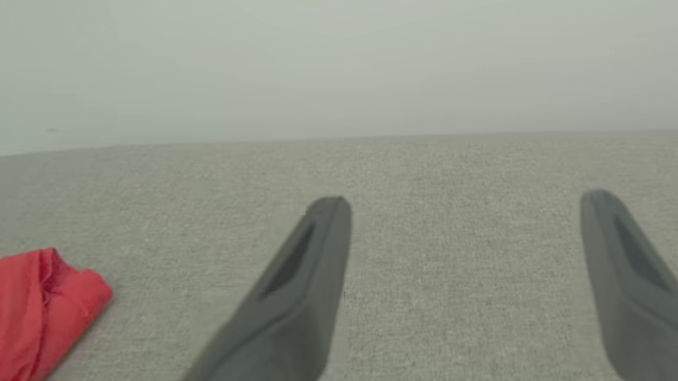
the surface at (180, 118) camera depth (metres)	0.682
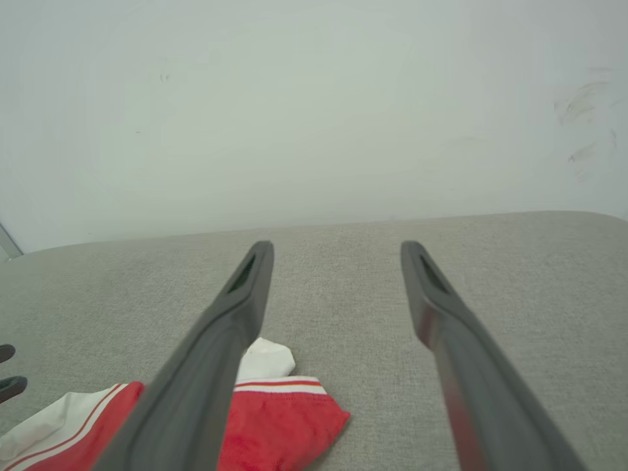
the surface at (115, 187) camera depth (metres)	0.754
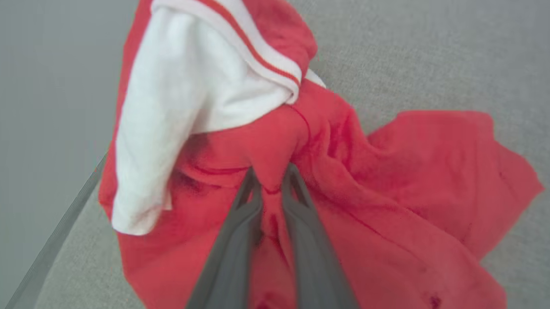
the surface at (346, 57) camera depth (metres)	0.195
